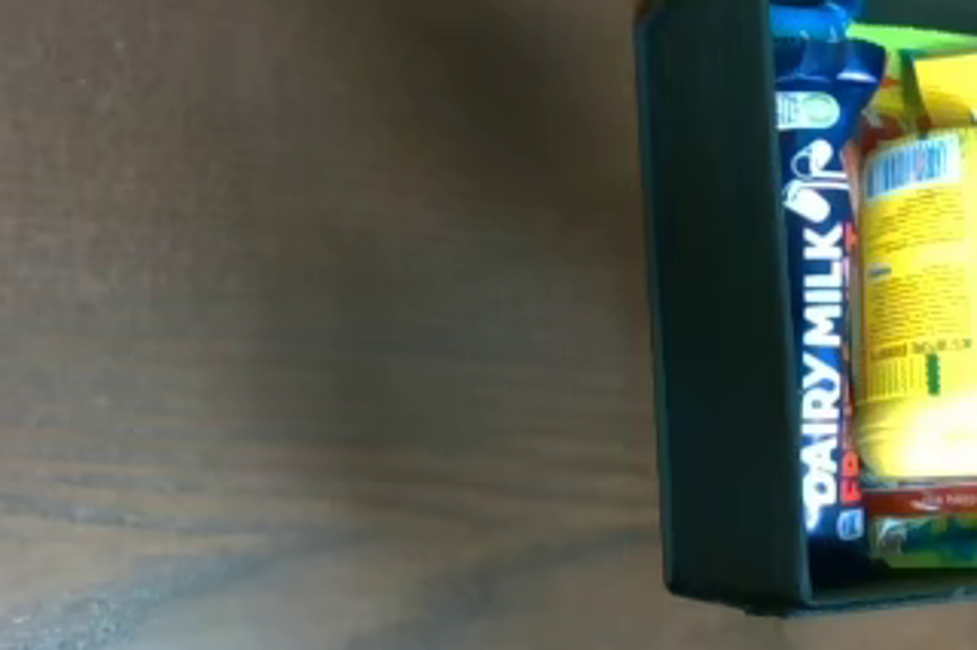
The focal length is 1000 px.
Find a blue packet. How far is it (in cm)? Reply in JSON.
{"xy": [828, 68], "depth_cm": 26.5}
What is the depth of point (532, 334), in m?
0.298
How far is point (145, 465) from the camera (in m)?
0.261
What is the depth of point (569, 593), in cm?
29.6
